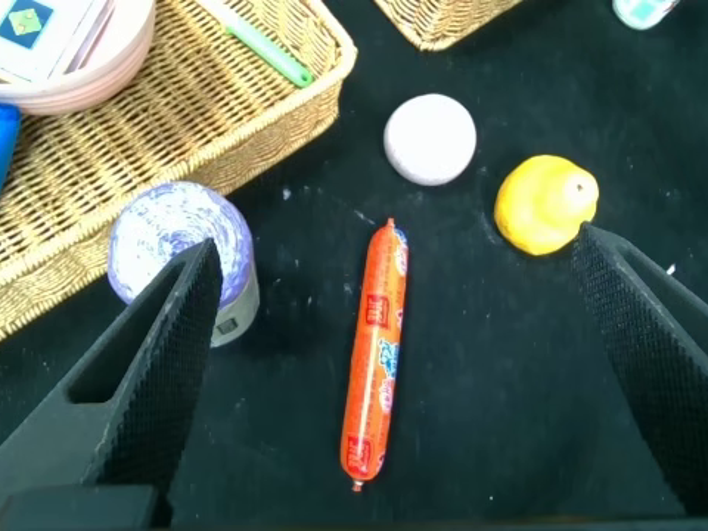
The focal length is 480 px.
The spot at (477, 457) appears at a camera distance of 32.3cm.
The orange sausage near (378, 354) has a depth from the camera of 30.2cm.
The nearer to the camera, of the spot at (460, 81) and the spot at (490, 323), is the spot at (490, 323).
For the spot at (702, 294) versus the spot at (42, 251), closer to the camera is the spot at (42, 251).
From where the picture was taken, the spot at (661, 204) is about 41.3cm away.
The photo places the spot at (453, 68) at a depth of 41.0cm.
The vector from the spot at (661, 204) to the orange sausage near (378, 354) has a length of 29.9cm.
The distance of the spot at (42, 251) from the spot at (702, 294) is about 48.2cm.
